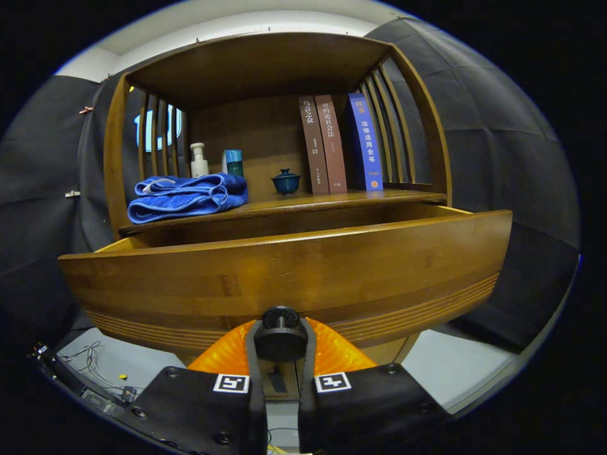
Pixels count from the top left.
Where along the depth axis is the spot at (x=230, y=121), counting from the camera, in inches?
roughly 20.9 in
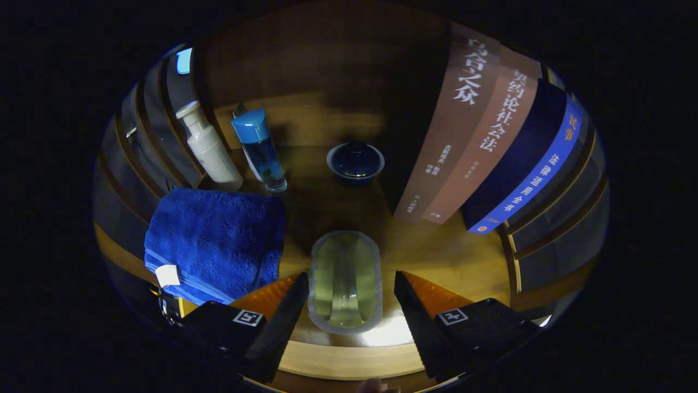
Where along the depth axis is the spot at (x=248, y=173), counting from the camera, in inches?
roughly 10.6 in
